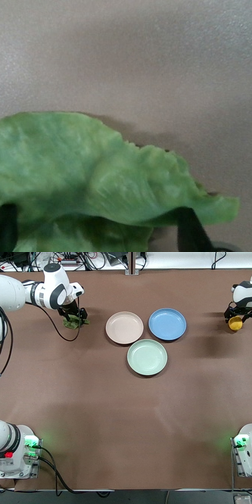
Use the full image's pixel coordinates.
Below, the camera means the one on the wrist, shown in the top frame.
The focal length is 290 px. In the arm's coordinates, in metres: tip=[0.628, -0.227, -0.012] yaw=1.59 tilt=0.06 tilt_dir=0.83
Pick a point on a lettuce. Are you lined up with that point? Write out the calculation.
Lettuce: pixel (75, 177)
Where the gripper would land: (97, 223)
Offset right in the picture ≈ -0.008 m
Offset up in the picture ≈ 0.036 m
Picture right, in the arm's axes = (cos(yaw), sin(yaw)) = (cos(1.59), sin(1.59)) = (-0.019, 1.000)
Picture up, in the arm's axes = (-sin(yaw), cos(yaw)) = (-1.000, -0.019)
Move = offset right * picture right + offset up * picture up = -0.008 * (-0.019, 1.000) + 0.036 * (-1.000, -0.019) = (-0.036, -0.009) m
Goal = tip + move = (0.628, -0.227) + (-0.036, -0.009) = (0.592, -0.236) m
Length of the move = sqrt((-0.036)^2 + (-0.009)^2) = 0.037 m
Lined up (within 0.02 m)? 0.037 >= 0.02, so no
